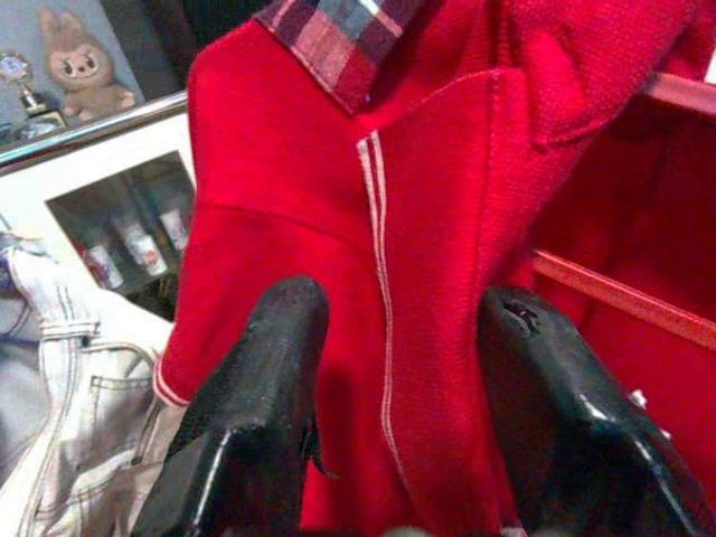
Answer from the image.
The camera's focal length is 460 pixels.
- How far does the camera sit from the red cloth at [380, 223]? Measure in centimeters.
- 12 centimeters, roughly.
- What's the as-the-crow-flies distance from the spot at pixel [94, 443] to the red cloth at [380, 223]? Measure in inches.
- Looks like 12 inches.
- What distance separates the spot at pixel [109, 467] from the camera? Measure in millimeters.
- Looks like 318 millimeters.
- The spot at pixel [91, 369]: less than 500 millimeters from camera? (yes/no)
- Yes
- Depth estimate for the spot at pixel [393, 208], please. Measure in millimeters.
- Roughly 115 millimeters.
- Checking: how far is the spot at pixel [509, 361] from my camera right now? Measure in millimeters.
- That's 77 millimeters.
